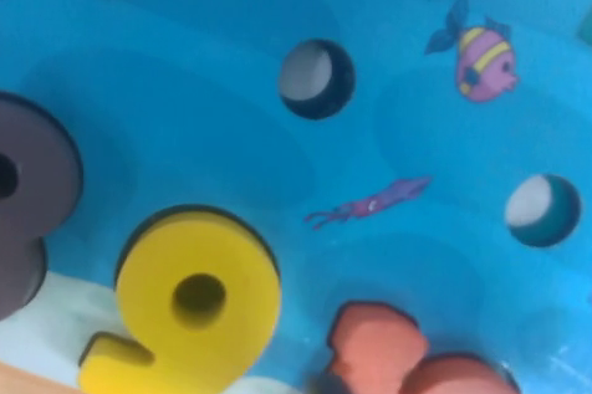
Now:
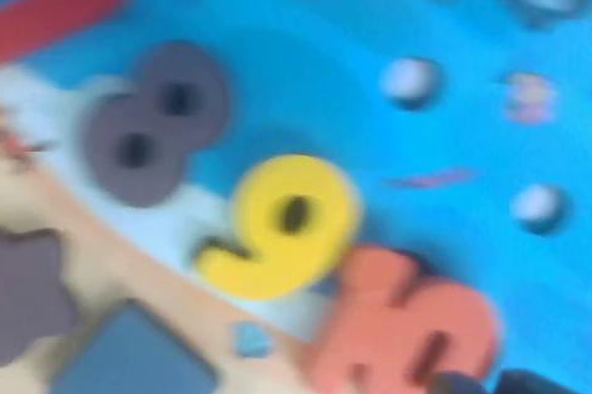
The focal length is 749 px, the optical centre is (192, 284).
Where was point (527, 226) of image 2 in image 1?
[528, 238]
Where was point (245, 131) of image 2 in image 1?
[111, 190]
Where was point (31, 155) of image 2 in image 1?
out of view
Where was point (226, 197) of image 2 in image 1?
[106, 282]
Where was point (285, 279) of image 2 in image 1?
[205, 377]
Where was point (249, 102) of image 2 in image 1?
[106, 151]
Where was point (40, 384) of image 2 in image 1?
out of view
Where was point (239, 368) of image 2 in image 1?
out of view
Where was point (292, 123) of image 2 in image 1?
[171, 166]
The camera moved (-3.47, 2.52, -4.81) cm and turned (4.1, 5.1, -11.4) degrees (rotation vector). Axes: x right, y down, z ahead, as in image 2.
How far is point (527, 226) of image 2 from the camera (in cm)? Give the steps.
Match in image 1: (528, 238)
Lens distortion: small
Corrected for the turn = (528, 238) rotated by (-4.1, -5.1, 11.4) degrees = (449, 351)
Parallax in y = 351 - 226 = 125 px
Pixels from centre = 351 - 284 = 67 px
Depth = (focal length * move down - pixels from centre * move ahead) / parallax = (749 * 2.52 - 67 * (-4.81)) / 125 = (1887.48 - (-322.27)) / 125 = 2209.75 / 125 = 17.7 cm
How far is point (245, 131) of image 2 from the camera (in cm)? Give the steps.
Match in image 1: (111, 190)
Lens distortion: small
Corrected for the turn = (111, 190) rotated by (-4.1, -5.1, 11.4) degrees = (59, 222)
Parallax in x = 59 - 245 = -186 px
Pixels from centre = 59 - 192 = -133 px
Depth = (focal length * move right - pixels from centre * move ahead) / parallax = (749 * (-3.47) - (-133) * (-4.81)) / (-186) = (-2599.03 - 639.73) / (-186) = -3238.76 / (-186) = 17.4 cm
